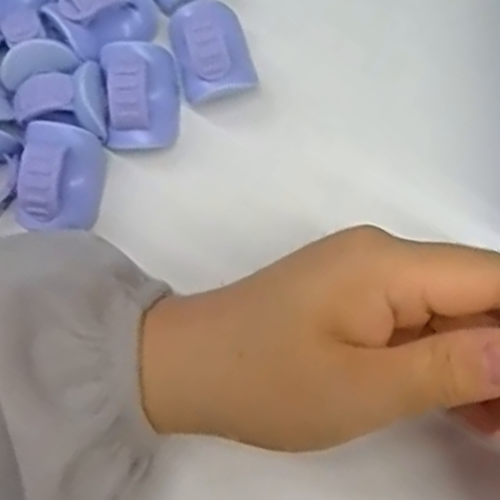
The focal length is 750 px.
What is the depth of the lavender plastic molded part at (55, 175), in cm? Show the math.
Edges: (60, 122), (60, 229)
Real size ≈ 4.1 cm
Size in pixels = 229 − 122 = 107 px
Depth = focal length × real size / size in pixels = 750 × 4.1 / 107 = 28.7 cm
